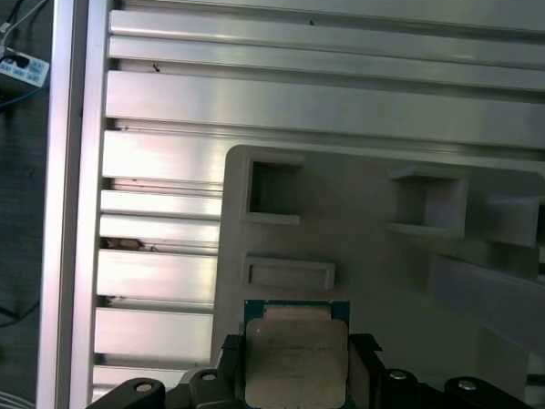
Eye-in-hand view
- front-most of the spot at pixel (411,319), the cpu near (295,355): The cpu near (295,355)
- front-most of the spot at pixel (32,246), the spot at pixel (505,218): The spot at pixel (505,218)
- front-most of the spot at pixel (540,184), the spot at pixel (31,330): The spot at pixel (540,184)
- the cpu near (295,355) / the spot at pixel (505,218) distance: 6 inches
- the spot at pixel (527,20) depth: 10 inches
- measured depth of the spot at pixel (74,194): 9 inches
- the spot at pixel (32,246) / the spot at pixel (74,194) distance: 39 inches
